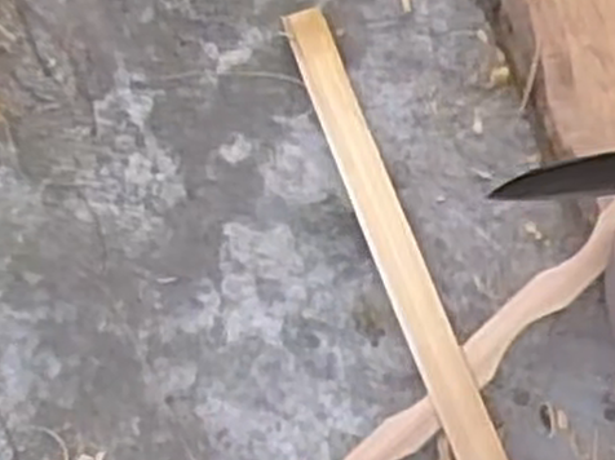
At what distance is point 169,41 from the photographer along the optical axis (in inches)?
29.70

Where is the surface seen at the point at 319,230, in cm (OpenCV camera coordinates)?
(0.9, 0.1, 70.2)

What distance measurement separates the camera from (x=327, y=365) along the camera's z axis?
0.673 metres

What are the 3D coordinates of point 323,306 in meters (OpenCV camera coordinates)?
(0.011, 0.052, 0.686)

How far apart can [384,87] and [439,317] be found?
7.09 inches

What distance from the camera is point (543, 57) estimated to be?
0.666 m

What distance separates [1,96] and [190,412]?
10.55 inches

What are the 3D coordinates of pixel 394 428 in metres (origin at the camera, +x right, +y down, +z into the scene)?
(0.054, 0.123, 0.628)

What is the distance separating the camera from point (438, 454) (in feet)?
2.051

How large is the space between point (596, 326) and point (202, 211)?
0.910ft

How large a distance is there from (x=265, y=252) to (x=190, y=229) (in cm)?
5.5

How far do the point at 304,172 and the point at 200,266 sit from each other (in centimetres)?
9.6

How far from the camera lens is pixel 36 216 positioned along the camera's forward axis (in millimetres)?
726

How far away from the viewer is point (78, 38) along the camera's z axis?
2.500ft

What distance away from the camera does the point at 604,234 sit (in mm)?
617

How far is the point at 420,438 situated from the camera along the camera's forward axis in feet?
2.045

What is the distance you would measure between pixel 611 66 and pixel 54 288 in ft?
1.292

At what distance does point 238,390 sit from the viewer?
26.50 inches
